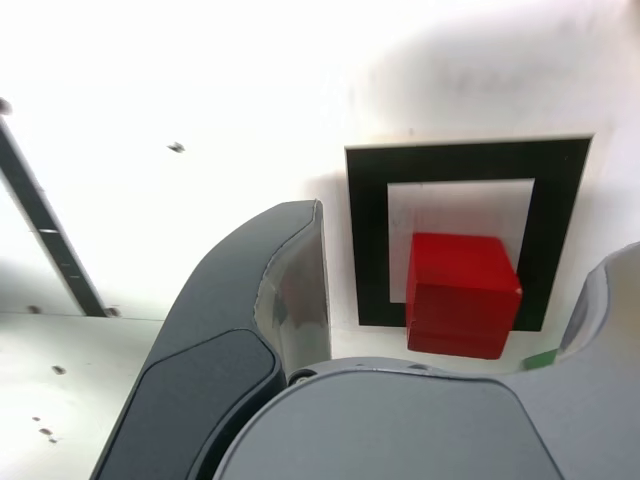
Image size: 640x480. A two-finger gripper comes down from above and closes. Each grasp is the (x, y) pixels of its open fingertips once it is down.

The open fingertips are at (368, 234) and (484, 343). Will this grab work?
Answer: Yes

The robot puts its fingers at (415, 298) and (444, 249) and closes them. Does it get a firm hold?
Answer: No

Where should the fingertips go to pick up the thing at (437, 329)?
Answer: [[403, 316], [517, 238]]

